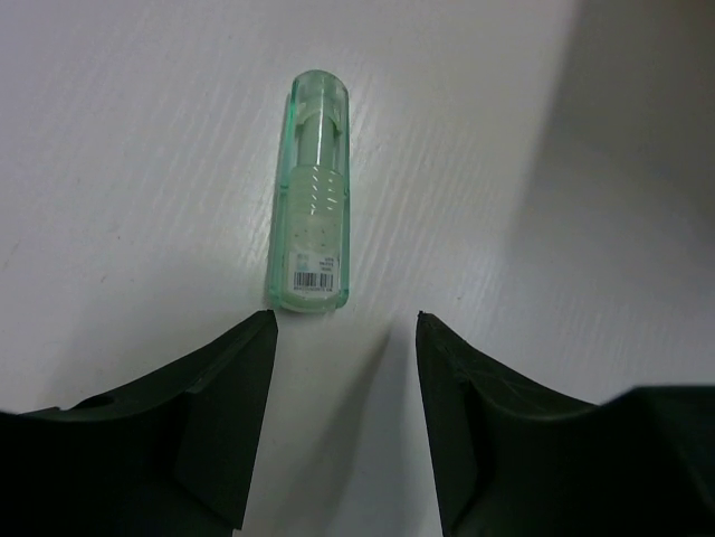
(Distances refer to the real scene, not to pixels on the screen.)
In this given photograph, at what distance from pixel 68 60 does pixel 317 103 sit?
0.266ft

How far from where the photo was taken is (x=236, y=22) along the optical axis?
0.155 m

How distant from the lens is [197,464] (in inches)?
3.22

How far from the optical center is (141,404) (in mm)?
73

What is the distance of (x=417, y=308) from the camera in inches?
6.53

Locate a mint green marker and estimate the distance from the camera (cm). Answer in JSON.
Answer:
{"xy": [315, 207], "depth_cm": 15.3}

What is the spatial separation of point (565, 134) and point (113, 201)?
17.9 cm

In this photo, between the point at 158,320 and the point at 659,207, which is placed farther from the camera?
the point at 659,207

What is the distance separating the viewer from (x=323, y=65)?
6.39 inches

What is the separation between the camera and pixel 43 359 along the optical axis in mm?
133

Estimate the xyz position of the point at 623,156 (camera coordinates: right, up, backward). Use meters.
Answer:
(0.118, 0.051, -0.195)

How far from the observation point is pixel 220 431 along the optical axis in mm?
96

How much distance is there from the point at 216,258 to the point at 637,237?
0.180m

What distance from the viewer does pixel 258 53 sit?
0.512 ft

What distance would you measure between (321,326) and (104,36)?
4.75 inches

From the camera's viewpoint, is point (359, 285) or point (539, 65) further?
point (539, 65)

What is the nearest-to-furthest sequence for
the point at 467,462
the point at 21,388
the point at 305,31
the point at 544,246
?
the point at 467,462, the point at 21,388, the point at 305,31, the point at 544,246

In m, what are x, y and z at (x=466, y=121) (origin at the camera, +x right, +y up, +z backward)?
(0.042, 0.059, -0.176)
